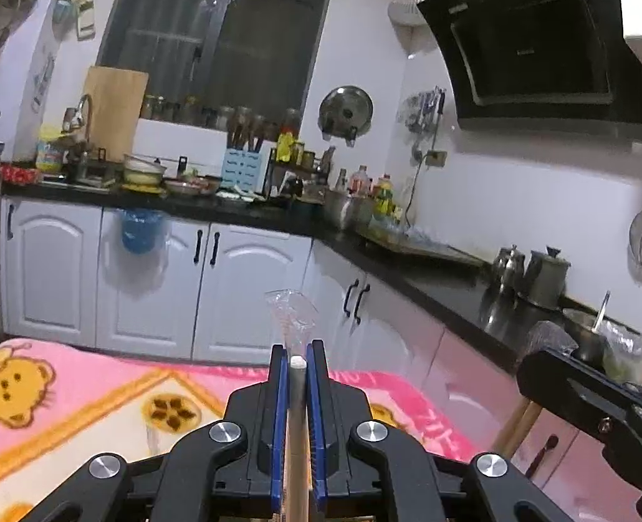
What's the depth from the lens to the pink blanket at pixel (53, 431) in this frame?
37.4 centimetres.
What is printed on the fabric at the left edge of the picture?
It has a yellow cartoon animal face on it.
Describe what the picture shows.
A black gripper holds a slim item wrapped in clear plastic above a pink cartoon-print cloth, with white cabinets, a cluttered dark countertop and a black range hood behind it.
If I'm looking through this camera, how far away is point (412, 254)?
The camera is 115.7 centimetres from point (412, 254).
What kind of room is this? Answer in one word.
Kitchen
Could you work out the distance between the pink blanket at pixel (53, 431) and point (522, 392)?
Just about 52.0 centimetres.
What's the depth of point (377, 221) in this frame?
Looks like 179.1 centimetres.
